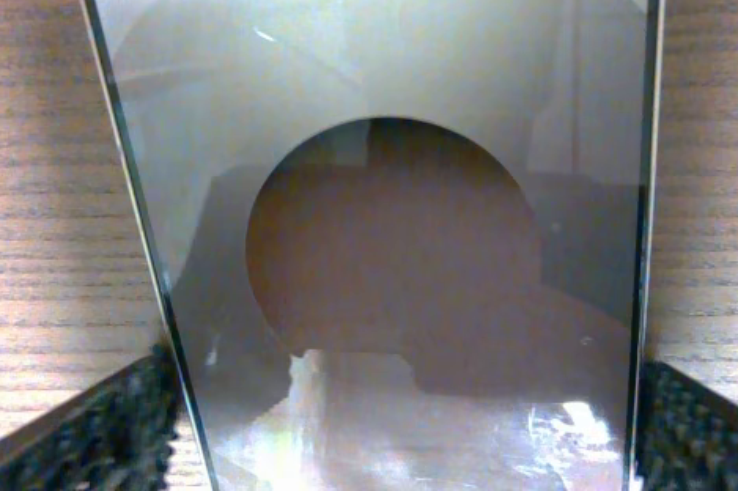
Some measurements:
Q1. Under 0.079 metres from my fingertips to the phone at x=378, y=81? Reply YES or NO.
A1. YES.

